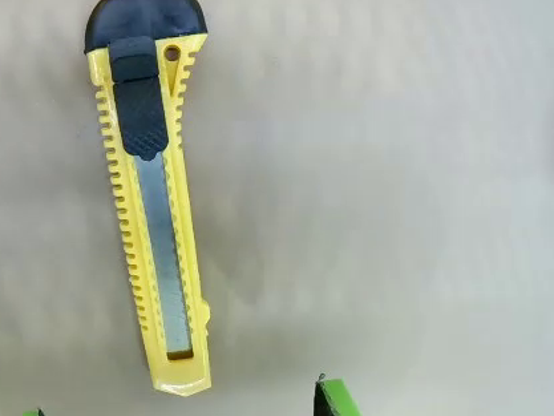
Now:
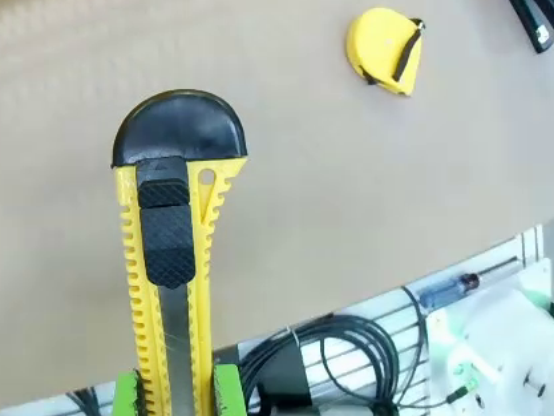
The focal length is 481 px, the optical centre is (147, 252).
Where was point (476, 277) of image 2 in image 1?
hidden
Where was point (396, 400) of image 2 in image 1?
out of view
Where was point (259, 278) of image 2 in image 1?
out of view
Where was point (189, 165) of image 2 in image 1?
moved
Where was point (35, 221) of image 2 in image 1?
out of view
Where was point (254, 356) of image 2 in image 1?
out of view
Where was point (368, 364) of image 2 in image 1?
out of view
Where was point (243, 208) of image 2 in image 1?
[353, 355]
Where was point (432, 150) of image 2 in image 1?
out of view
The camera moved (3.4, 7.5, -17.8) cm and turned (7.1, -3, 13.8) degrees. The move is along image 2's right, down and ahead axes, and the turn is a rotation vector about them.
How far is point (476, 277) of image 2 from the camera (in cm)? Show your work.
Match in image 1: hidden, so can't triangulate
Depth by eye: about 51.1 cm
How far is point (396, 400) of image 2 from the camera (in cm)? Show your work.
Match in image 1: out of view, so can't triangulate
Depth by eye: about 55.4 cm
